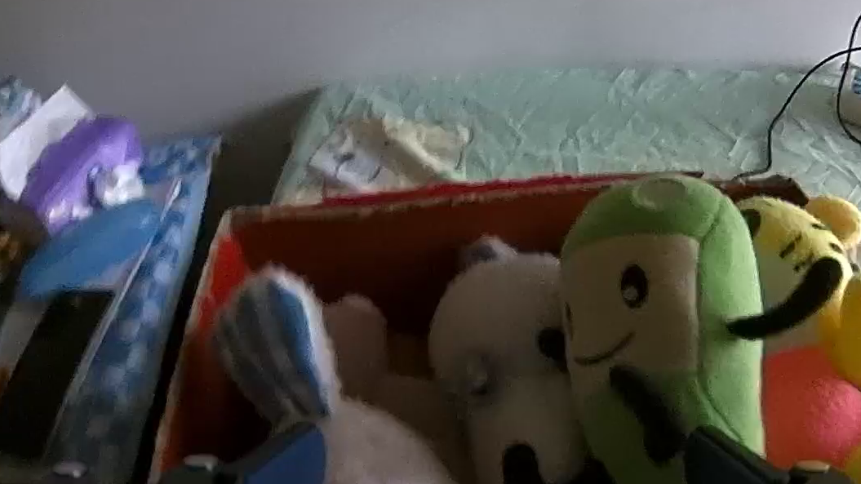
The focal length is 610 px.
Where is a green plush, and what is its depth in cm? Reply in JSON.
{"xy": [657, 261], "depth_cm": 18.5}
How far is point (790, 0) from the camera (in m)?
0.60
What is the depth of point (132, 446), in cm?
34.1
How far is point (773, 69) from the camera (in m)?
0.67
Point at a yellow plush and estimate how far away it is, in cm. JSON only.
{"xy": [834, 343], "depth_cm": 21.2}
